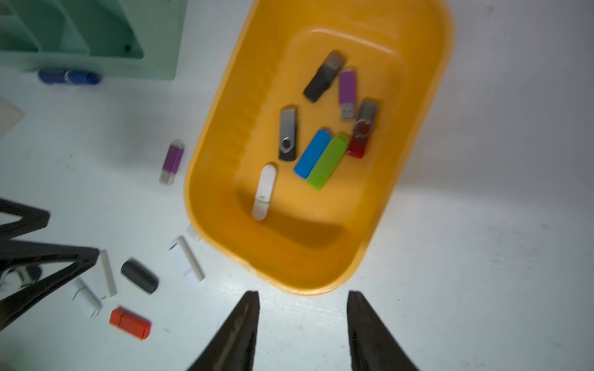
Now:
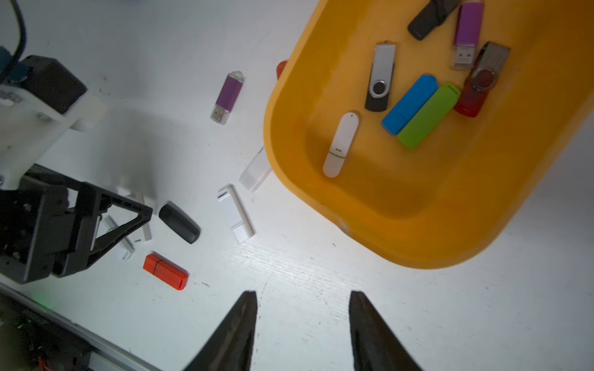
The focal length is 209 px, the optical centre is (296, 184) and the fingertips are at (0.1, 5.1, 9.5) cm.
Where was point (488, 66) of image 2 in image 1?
[365, 117]
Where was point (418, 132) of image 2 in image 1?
[321, 175]
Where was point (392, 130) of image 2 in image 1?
[302, 175]
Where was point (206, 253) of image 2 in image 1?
[165, 300]
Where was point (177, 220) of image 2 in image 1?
[137, 274]
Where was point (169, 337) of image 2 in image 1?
out of view
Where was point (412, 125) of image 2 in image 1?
[316, 169]
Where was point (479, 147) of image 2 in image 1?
[369, 180]
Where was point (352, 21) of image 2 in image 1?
[258, 94]
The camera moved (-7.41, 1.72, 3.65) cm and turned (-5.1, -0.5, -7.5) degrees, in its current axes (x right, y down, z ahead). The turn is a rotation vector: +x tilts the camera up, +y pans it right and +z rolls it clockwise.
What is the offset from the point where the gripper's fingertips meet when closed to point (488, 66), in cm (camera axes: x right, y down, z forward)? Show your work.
In image 1: (365, 117)
Lens distortion: small
With the camera's turn undone = (365, 117) rotated by (5.1, 0.5, 7.5) degrees = (379, 106)
Shift in x = 379 - 488 = -109 px
Pixels from centre = 379 - 296 = 83 px
Depth = (focal length × move right - pixels from centre × move ahead) / shift = (209 × (-7.41) - 83 × 3.65) / (-109) = (-1548.69 - 302.95) / (-109) = -1851.64 / (-109) = 17.0 cm
Right of the camera ≈ 15.7 cm
Down from the camera ≈ -9.0 cm
From the fingertips = (right, down, depth) - fingertips = (15.7, -9.0, 17.0) - (0.1, 5.1, 9.5) = (15.6, -14.1, 7.5) cm
Between the fingers? no
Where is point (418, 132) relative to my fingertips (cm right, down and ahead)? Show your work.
In image 1: (321, 175)
Lens distortion: small
With the camera's turn undone = (321, 175) rotated by (5.1, 0.5, 7.5) degrees = (325, 160)
Shift in x = 325 - 418 = -93 px
Pixels from centre = 325 - 296 = 29 px
Depth = (focal length × move right - pixels from centre × move ahead) / shift = (209 × (-7.41) - 29 × 3.65) / (-93) = (-1548.69 - 105.85) / (-93) = -1654.54 / (-93) = 17.8 cm
Right of the camera ≈ 10.4 cm
Down from the camera ≈ -4.2 cm
From the fingertips = (right, down, depth) - fingertips = (10.4, -4.2, 17.8) - (0.1, 5.1, 9.5) = (10.3, -9.3, 8.3) cm
Between the fingers? no
